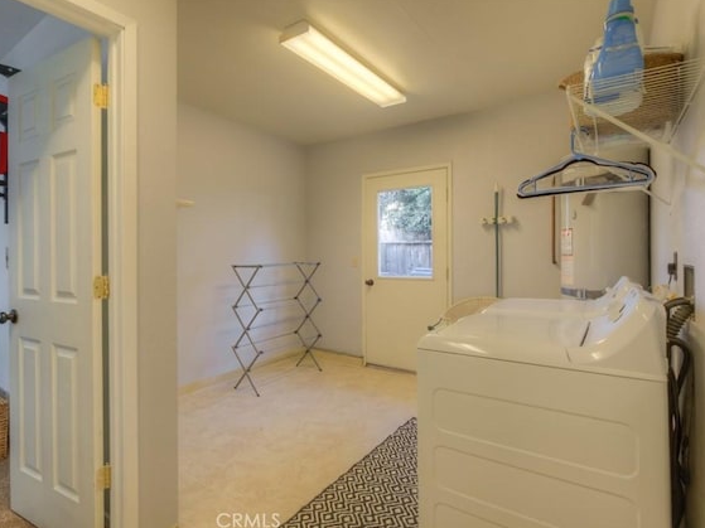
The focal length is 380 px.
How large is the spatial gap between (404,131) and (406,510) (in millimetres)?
3433

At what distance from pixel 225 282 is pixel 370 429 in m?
1.98

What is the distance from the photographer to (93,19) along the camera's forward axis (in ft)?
4.47

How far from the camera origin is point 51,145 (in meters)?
1.63

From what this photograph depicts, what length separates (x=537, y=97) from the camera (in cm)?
336

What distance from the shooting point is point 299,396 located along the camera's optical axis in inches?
132

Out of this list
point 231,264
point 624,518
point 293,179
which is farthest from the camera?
point 293,179

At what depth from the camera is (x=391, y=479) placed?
6.92ft

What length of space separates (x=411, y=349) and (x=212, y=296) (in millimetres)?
2102

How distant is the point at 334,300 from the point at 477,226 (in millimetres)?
1854

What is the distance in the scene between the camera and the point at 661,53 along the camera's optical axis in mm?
1087

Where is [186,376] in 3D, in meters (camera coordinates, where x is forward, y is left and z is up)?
(3.35, 1.50, -1.01)

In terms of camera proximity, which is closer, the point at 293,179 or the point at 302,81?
the point at 302,81

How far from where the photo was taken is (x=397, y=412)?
3.02 meters

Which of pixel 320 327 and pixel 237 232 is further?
pixel 320 327

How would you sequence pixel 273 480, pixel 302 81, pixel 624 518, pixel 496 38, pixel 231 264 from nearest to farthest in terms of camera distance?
pixel 624 518 < pixel 273 480 < pixel 496 38 < pixel 302 81 < pixel 231 264

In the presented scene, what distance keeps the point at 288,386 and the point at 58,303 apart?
7.66 ft

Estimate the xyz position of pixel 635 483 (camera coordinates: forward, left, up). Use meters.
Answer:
(0.89, -0.63, -0.49)

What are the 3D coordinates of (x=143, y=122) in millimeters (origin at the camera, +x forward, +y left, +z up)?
(1524, 863, 581)

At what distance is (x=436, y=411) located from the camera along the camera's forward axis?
1.11 m

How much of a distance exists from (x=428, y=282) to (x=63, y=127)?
10.6 feet

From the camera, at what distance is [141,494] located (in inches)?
59.7
